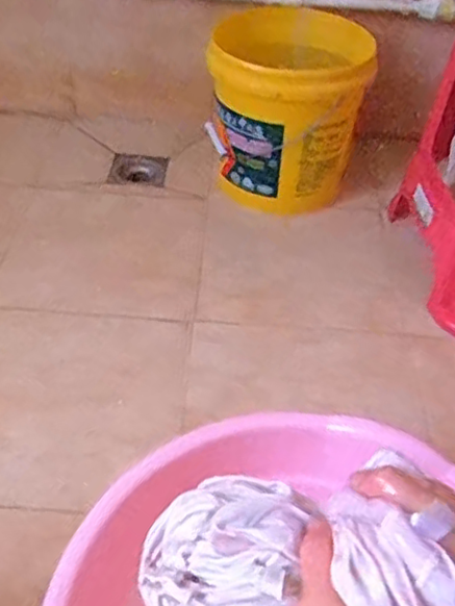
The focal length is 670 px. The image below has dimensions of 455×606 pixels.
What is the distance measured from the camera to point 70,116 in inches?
55.13

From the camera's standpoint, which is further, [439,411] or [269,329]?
[269,329]

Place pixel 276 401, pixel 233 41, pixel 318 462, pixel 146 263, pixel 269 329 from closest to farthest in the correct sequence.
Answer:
pixel 318 462 < pixel 276 401 < pixel 269 329 < pixel 146 263 < pixel 233 41

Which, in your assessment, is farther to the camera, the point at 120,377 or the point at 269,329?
the point at 269,329

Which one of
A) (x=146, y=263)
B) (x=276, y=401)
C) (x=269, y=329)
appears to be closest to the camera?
(x=276, y=401)

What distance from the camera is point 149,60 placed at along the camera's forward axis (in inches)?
52.10

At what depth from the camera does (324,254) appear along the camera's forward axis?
1102mm

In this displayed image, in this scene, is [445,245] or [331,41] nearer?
[445,245]

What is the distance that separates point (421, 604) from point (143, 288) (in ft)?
2.497

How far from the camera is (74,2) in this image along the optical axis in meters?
1.276

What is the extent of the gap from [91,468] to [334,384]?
0.320 metres

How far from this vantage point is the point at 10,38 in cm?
135.0

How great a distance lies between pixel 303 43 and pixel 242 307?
1.772 feet

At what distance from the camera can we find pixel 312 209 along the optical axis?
116.6 cm

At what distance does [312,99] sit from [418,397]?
1.550 feet

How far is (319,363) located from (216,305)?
19.2 cm

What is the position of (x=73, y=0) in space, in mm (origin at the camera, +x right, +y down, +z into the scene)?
(-296, -580, 1276)

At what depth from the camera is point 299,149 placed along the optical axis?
107.2 centimetres

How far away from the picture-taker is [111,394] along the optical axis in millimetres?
823

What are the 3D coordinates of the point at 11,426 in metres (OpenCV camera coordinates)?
(-0.246, 0.141, 0.783)

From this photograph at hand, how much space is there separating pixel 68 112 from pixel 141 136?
159 millimetres

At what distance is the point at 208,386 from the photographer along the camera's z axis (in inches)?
33.72

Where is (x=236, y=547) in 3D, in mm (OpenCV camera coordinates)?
(5, 129, 362)
